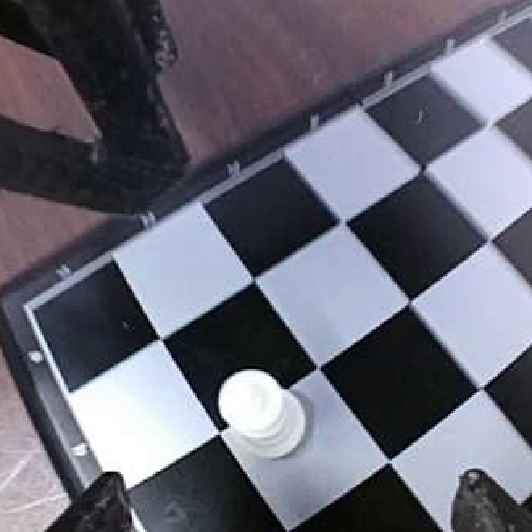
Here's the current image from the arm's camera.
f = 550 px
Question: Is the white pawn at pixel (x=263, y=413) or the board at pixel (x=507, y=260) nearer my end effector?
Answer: The white pawn is nearer.

